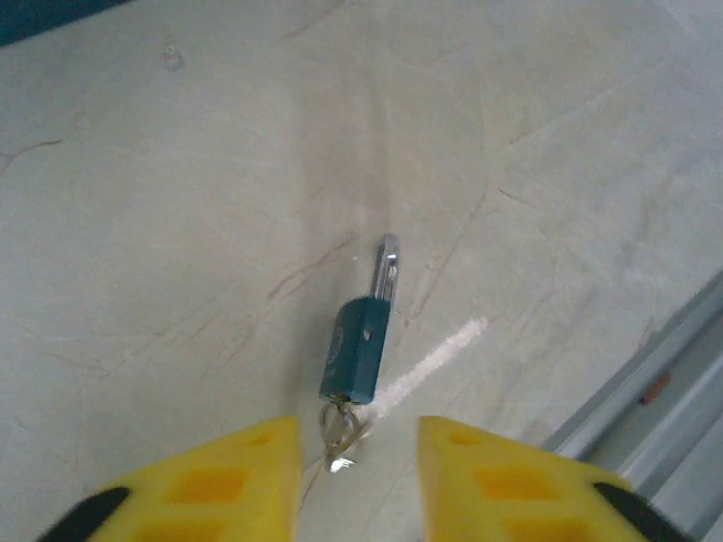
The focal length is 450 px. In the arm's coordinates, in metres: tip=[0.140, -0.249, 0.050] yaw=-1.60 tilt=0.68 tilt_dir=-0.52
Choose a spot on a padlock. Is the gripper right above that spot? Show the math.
Padlock: pixel (359, 344)
Spot straight below the gripper: (313, 412)
Error right in the image ≈ 0.007 m
Error up in the image ≈ 0.019 m
Image right, in the arm's axes = (cos(yaw), sin(yaw)) = (cos(-1.60), sin(-1.60)) = (-0.029, -1.000)
Image up, in the arm's axes = (-sin(yaw), cos(yaw)) = (1.000, -0.029)
Move = error right · image right + error up · image up = 0.007 · (-0.029, -1.000) + 0.019 · (1.000, -0.029) = (0.019, -0.008) m
Target = tip + move = (0.140, -0.249) + (0.019, -0.008) = (0.159, -0.257) m
Length of the move = √(0.019² + (-0.008)²) = 0.021 m
Lined up (within 0.02 m)? 0.021 ≥ 0.02, so no
